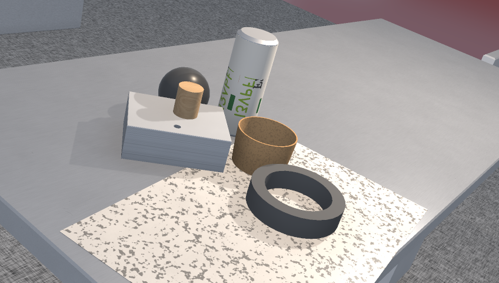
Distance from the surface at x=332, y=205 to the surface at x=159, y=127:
0.204 m
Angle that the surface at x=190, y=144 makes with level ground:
90°
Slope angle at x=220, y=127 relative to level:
0°
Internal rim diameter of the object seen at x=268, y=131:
0.069 m
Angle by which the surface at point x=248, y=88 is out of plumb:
0°
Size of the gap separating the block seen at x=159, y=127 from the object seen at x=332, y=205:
0.038 m
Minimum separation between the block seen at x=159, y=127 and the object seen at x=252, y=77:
0.012 m
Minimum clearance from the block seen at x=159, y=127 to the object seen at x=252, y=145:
0.012 m
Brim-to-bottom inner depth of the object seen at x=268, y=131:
0.042 m
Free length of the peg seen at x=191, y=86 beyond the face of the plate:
0.034 m
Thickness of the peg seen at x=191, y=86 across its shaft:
0.029 m
